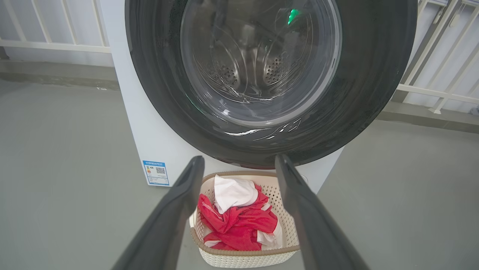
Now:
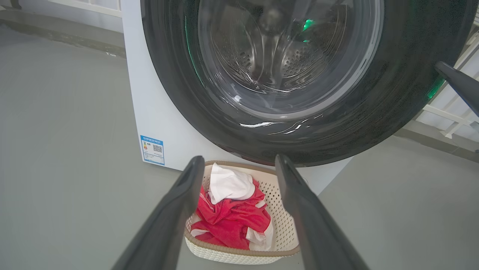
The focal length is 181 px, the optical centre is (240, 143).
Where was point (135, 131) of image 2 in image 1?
[136, 158]
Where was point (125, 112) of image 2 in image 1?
[124, 141]
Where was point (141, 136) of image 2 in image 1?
[143, 161]
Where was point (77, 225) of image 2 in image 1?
[94, 256]
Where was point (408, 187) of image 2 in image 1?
[406, 167]
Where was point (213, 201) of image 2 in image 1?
[220, 211]
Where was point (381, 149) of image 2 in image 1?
[375, 135]
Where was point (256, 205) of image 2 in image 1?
[262, 208]
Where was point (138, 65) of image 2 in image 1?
[132, 96]
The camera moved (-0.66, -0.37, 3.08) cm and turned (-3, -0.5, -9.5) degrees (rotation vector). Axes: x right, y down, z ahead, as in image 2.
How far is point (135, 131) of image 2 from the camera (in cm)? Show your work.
Same point in image 1: (136, 158)
Lens distortion: small
Without the rotation = (136, 158) rotated by (3, 0.5, 9.5) degrees = (138, 131)
Parallax in x = 138 − 135 = 3 px, too small to triangulate
Depth by eye ≈ 66.3 cm
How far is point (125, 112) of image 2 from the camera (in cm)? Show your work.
Same point in image 1: (124, 141)
Lens distortion: small
Without the rotation = (124, 141) rotated by (3, 0.5, 9.5) degrees = (128, 113)
Parallax in x = 128 − 125 = 3 px, too small to triangulate
Depth by eye ≈ 71.6 cm
